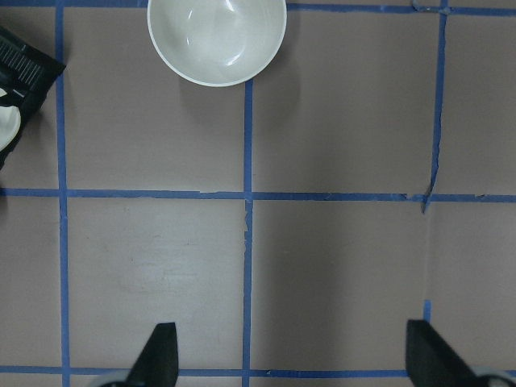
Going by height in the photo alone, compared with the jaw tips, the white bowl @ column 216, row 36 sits higher.
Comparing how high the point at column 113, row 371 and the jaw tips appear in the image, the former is lower.
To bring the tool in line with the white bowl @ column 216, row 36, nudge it left.
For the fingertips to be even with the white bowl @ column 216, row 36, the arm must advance 33 cm.
